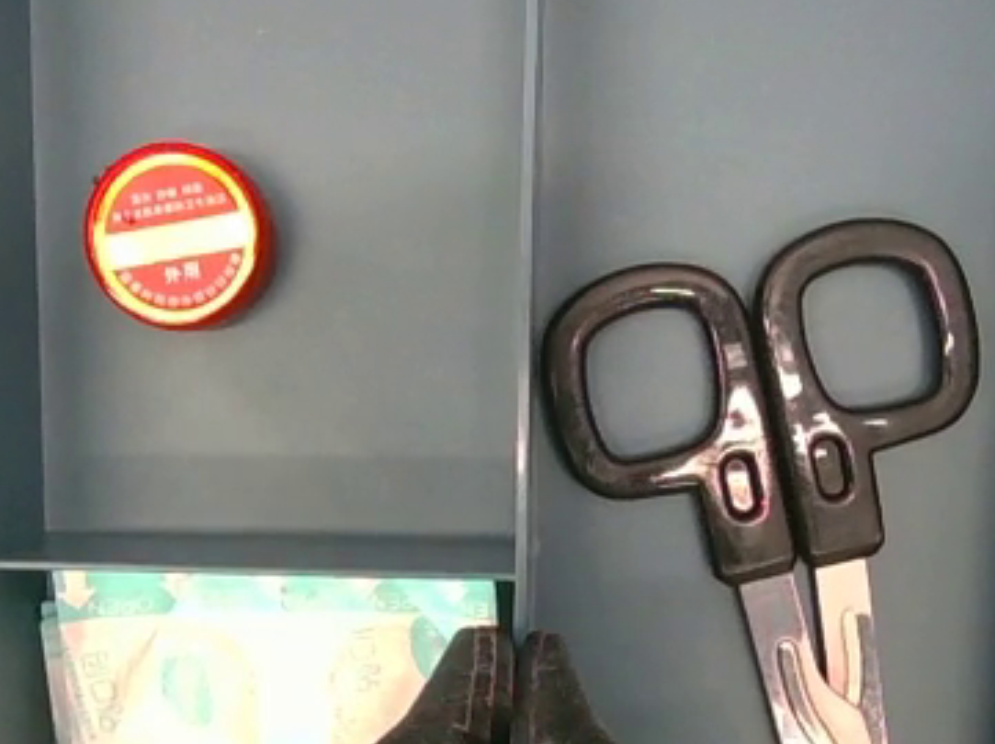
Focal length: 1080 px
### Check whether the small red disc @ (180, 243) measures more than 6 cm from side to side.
No.

